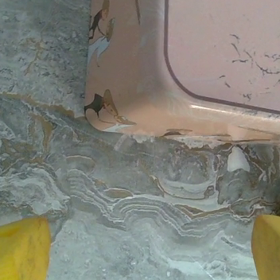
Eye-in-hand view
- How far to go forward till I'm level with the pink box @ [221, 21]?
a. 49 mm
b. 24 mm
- a
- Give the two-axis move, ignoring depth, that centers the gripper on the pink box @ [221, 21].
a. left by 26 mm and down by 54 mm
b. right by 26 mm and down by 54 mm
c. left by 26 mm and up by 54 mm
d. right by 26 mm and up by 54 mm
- d
